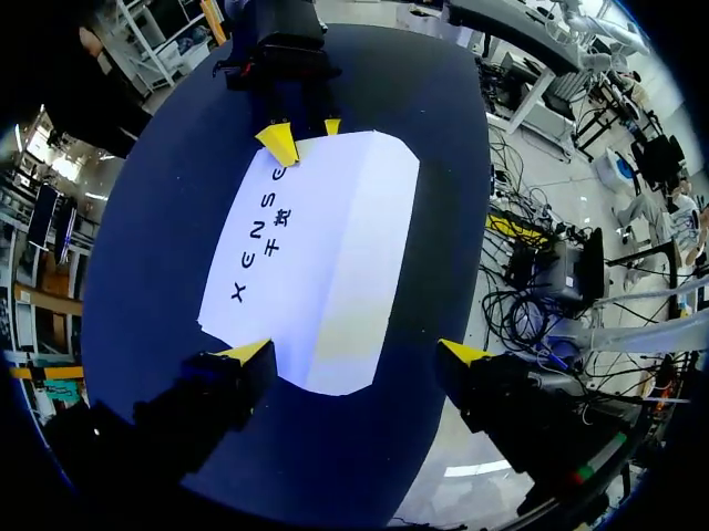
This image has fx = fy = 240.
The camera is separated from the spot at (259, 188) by 191mm.
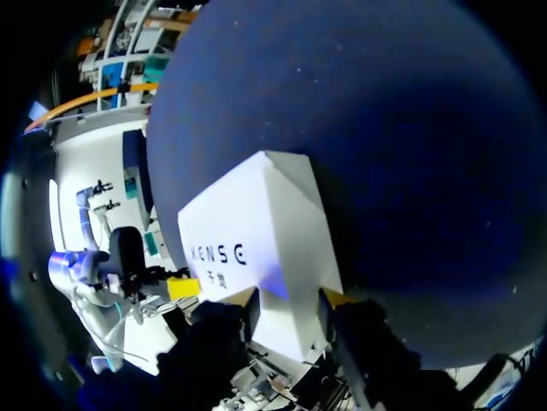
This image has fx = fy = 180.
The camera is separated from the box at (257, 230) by 104mm.
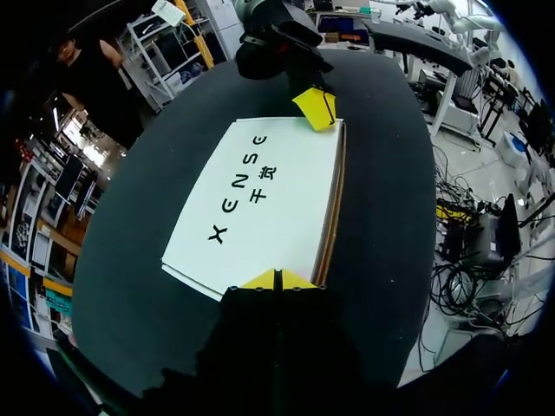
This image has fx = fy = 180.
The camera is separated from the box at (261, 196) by 154mm.
